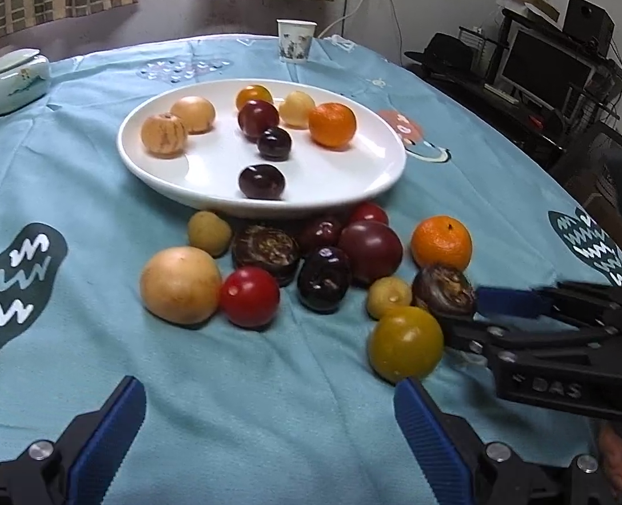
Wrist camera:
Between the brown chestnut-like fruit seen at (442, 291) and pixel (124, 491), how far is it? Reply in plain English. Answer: I'd say 19.4 cm.
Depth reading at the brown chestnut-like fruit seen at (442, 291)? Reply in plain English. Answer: 19.4 cm, roughly.
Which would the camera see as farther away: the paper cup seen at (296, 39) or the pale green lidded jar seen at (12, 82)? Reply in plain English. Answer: The paper cup is further.
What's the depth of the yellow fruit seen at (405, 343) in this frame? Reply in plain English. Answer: I'd say 16.0 cm.
